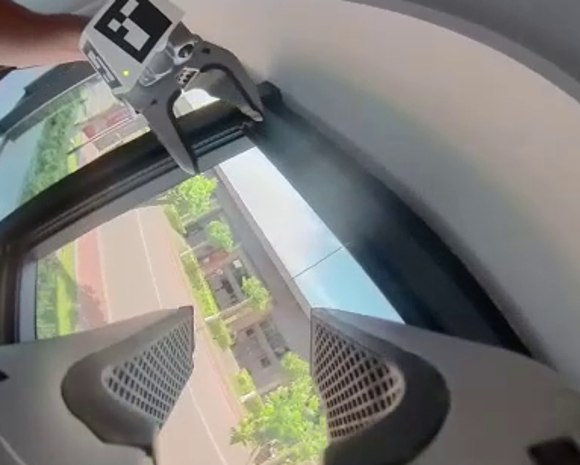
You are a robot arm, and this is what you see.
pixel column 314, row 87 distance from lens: 15.2 in
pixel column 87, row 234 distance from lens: 16.1 in
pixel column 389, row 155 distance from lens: 13.4 in
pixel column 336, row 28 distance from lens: 10.1 in
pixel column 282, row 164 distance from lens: 17.5 in
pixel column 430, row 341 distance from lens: 3.0 in
